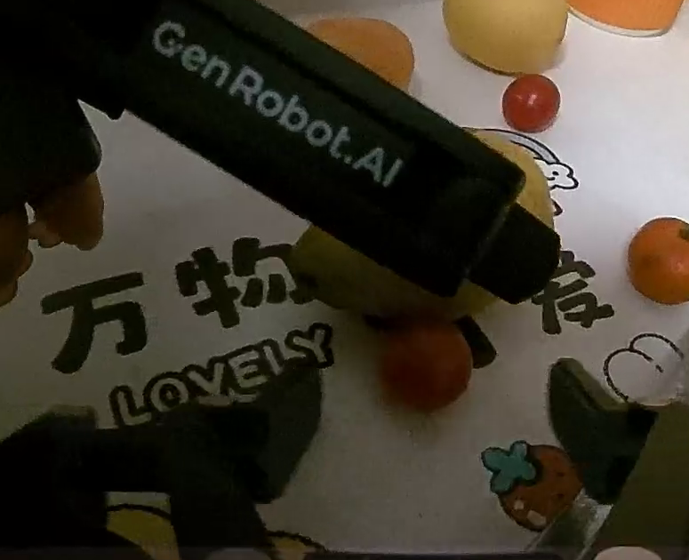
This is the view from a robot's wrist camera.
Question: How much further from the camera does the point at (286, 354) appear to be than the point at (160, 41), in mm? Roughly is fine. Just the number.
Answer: 105

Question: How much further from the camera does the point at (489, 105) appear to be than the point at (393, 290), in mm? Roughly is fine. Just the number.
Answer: 109

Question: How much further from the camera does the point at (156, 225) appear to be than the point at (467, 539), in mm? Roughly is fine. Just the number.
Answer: 68

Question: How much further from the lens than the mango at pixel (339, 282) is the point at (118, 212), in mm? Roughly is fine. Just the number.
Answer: 47

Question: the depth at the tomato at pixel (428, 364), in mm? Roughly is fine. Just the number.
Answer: 169

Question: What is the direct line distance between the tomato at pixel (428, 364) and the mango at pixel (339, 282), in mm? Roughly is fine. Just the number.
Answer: 32

